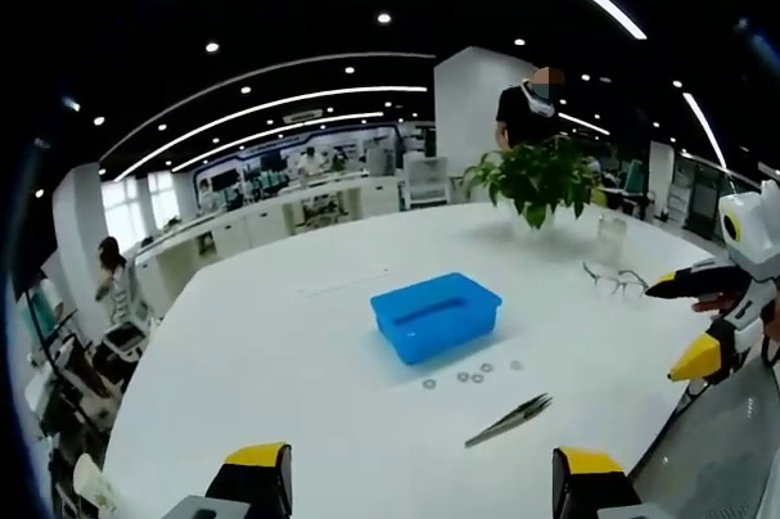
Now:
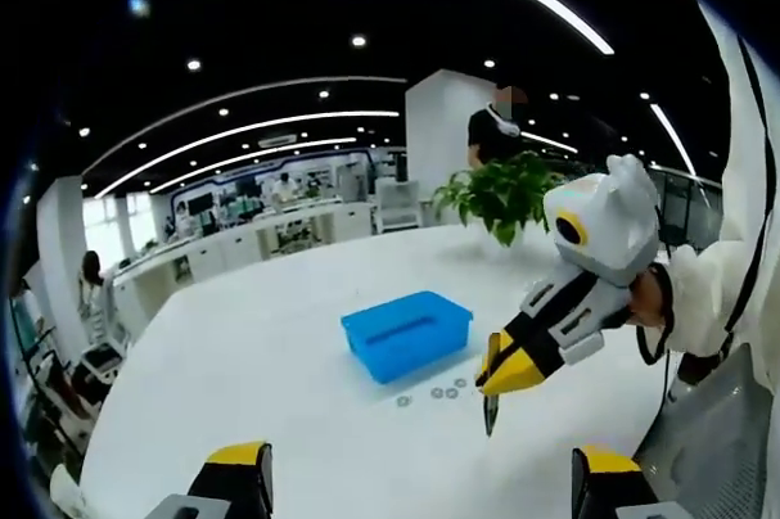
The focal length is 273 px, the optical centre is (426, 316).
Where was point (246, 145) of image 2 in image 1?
[270, 121]
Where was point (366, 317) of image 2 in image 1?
[395, 298]
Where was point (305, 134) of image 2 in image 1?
[330, 109]
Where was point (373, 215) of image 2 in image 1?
[401, 189]
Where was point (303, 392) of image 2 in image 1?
[330, 371]
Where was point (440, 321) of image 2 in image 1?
[468, 304]
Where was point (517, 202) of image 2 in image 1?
[548, 185]
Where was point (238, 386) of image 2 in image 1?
[264, 364]
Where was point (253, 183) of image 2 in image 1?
[278, 157]
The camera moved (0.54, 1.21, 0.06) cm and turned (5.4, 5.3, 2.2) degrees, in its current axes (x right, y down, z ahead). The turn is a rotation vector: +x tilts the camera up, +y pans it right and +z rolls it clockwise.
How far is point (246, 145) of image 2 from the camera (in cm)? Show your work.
Match in image 1: (270, 121)
Lens distortion: too large to triangulate
Depth ≈ 378.2 cm
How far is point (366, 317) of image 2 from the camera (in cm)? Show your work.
Match in image 1: (395, 298)
Lens distortion: small
With the camera's turn undone = (395, 298) rotated by (-5.4, -5.3, -2.2) degrees = (369, 325)
Shift in y = 325 - 317 = 8 px, too small to triangulate
Depth ≈ 42.4 cm
